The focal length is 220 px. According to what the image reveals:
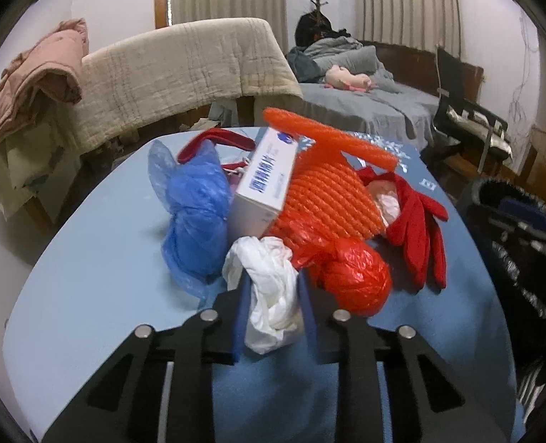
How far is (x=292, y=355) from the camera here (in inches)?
4.74

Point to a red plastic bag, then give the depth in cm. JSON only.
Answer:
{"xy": [356, 277], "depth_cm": 12.2}

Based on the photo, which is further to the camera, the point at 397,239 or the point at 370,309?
the point at 397,239

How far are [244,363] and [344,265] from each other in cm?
8.9

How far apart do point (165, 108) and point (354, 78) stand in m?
1.05

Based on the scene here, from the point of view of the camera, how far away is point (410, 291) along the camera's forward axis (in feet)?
0.48

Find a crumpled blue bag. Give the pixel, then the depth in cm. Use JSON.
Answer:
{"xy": [196, 209], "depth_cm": 12.9}

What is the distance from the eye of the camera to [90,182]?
129.1 centimetres

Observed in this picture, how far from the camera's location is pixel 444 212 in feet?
0.50

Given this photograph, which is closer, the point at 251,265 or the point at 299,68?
the point at 251,265

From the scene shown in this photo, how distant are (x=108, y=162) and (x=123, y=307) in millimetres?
2137

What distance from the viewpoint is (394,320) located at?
131mm

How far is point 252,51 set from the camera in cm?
50.6

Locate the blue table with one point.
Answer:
[96,327]

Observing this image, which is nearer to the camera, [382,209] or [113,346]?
[113,346]

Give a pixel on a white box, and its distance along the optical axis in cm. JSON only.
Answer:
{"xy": [269, 177], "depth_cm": 14.9}

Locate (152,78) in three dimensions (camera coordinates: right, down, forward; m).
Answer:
(-0.320, -0.380, 0.423)

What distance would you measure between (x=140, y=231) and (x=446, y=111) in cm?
158.2

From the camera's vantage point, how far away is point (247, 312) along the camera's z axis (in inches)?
3.79

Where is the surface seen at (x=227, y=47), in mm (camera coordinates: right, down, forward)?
(-132, -496, 469)

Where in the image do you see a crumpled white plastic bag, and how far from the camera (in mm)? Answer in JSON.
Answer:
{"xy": [271, 284], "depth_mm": 111}

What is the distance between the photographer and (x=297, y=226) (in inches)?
5.79
